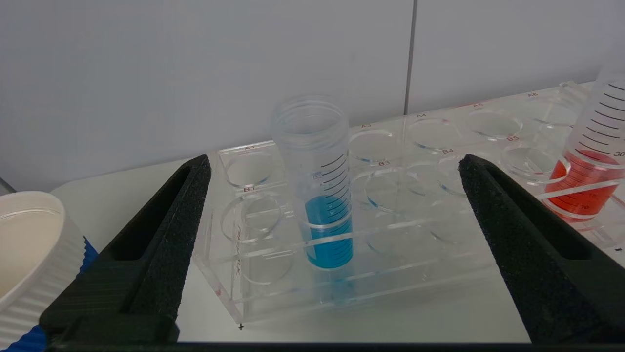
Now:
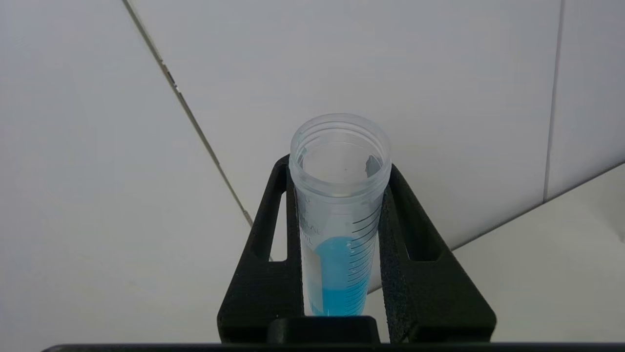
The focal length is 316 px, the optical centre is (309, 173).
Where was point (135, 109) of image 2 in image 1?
out of view
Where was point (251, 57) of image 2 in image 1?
out of view
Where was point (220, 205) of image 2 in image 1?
out of view
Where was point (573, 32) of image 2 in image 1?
out of view
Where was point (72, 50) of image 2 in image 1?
out of view
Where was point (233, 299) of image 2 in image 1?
on the gripper
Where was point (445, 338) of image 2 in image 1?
on the gripper
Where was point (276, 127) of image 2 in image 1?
out of view
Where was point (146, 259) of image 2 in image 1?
out of view
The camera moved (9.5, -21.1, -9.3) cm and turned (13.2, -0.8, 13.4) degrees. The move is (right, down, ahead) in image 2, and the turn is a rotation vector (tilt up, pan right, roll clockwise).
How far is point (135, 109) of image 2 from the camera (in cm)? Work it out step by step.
Match in image 1: out of view, so can't triangulate
Estimated depth ≈ 26.4 cm
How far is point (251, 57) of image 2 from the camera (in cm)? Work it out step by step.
Match in image 1: out of view, so can't triangulate
Estimated depth ≈ 26.9 cm
